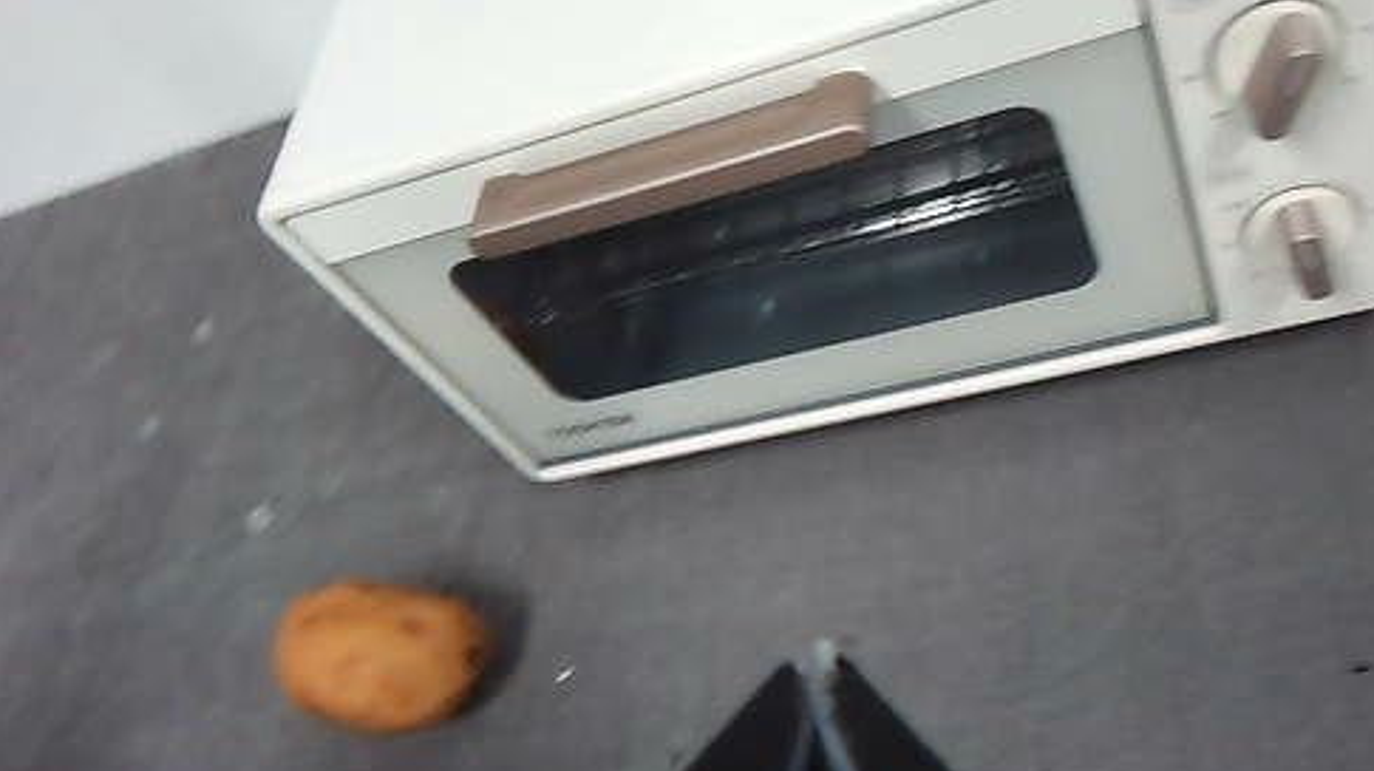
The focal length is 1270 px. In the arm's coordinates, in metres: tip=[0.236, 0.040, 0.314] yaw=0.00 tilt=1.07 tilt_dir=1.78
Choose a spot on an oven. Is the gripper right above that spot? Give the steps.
Oven: at (859, 137)
Where the gripper would land: below the image
Gap right in the image ≈ -0.029 m
Gap up in the image ≈ 0.230 m
Image right, in the arm's axes = (cos(yaw), sin(yaw)) = (cos(0.00), sin(0.00)) = (1.000, 0.000)
Image up, in the arm's axes = (-sin(yaw), cos(yaw)) = (0.000, 1.000)
Move = gap right × image right + gap up × image up = -0.029 × (1.000, 0.000) + 0.230 × (0.000, 1.000) = (-0.029, 0.230) m
Goal = tip + move = (0.236, 0.040) + (-0.029, 0.230) = (0.207, 0.270) m
Length of the move = √((-0.029)² + 0.230²) = 0.232 m
Lined up (within 0.02 m)? 0.232 ≥ 0.02, so no
